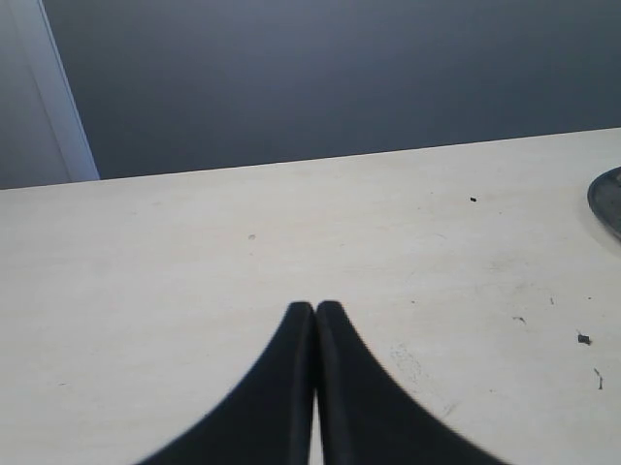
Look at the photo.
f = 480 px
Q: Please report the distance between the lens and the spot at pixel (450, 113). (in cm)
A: 98.7 centimetres from the camera.
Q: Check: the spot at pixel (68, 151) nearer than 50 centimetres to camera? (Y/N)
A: N
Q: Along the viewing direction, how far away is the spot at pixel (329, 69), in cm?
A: It's 91.6 centimetres away.
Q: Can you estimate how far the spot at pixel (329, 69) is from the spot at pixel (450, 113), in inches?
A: It comes to 10.7 inches.
